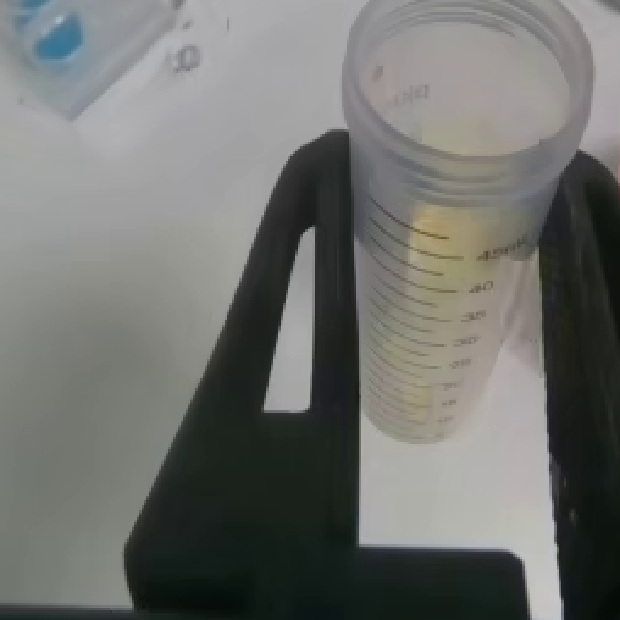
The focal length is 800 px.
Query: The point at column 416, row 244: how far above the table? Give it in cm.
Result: 28.2 centimeters
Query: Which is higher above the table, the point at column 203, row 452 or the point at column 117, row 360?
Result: the point at column 203, row 452
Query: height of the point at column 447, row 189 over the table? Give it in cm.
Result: 29.5 centimeters
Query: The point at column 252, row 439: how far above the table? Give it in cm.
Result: 31.1 centimeters
